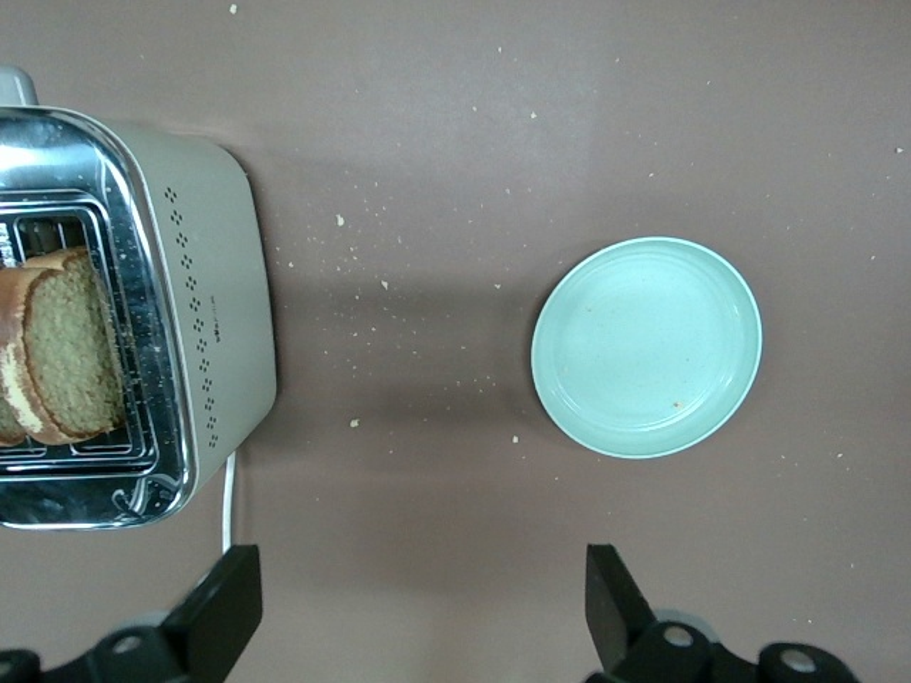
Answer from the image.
For pointing straight at the blue plate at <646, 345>, is the needed shift up or down in the camera frame?
Up
Please report the up or down distance, in the wrist camera image, between the gripper's pointing line and the toaster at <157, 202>. Roughly is fine.
Up by 130 millimetres
How far does the arm still need to advance before the fingertips are even with the toaster? Roughly is fine.
154 millimetres
which direction should the robot hand go, and how much, to face the bread at <61, 383> straight on
Roughly is fine.
Left by 202 millimetres, up by 32 millimetres
Which way should the end effector shift to line up with the toaster, left or right?
Left
How far to go forward till I'm level with the bread at <61, 383>? Roughly is fine.
130 millimetres
How far left/right must the TCP travel to sit in line with the blue plate? Roughly is fine.
Right by 176 millimetres
